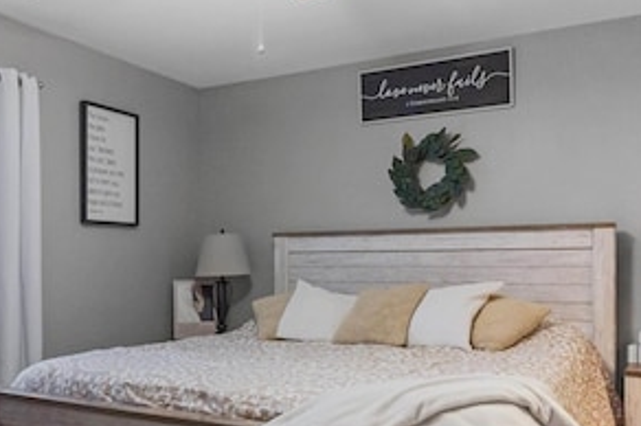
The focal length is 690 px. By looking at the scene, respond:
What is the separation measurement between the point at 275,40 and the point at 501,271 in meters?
1.81

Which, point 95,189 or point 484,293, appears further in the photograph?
point 95,189

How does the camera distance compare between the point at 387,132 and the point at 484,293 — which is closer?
the point at 484,293

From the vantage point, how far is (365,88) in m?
4.44

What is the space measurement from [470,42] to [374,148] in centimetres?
80

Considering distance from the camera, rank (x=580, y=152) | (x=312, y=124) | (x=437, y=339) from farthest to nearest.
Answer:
(x=312, y=124) → (x=580, y=152) → (x=437, y=339)

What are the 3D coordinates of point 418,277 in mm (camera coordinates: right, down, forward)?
(558, 385, 4007)

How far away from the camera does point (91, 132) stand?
407 cm

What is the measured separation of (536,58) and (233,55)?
1.75m

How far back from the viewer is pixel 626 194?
3.70 meters

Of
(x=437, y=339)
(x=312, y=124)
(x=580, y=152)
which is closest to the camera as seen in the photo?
(x=437, y=339)

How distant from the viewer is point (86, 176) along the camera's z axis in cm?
400

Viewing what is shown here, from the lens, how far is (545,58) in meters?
3.96

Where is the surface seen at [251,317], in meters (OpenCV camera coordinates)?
(-0.48, 0.73, 4.73)

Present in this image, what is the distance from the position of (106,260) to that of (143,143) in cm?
83

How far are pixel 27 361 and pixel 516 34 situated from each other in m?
3.16

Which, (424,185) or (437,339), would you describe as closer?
(437,339)

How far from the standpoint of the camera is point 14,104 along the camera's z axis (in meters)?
3.50

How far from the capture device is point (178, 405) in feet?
7.18

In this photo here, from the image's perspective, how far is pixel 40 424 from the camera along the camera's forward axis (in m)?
2.39

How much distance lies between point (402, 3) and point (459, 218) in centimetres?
124

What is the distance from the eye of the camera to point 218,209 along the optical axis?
193 inches

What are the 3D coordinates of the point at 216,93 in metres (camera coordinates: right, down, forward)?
(-0.75, -0.83, 5.00)
